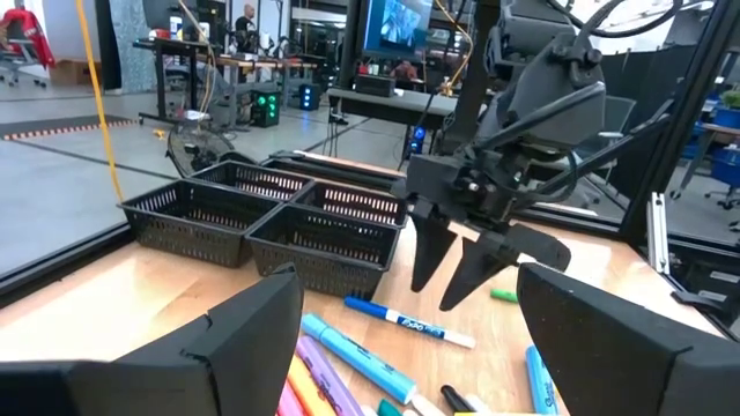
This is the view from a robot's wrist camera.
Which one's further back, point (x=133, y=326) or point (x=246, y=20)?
Point (x=246, y=20) is deeper.

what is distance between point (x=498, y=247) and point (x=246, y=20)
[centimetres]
About 436 centimeters apart.

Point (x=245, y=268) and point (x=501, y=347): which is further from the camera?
Point (x=245, y=268) is more distant.

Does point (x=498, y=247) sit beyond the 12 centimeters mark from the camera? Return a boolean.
true

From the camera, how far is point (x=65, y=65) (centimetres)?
Roughly 461 centimeters from the viewpoint.

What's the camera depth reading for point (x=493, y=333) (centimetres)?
Roughly 39 centimeters.

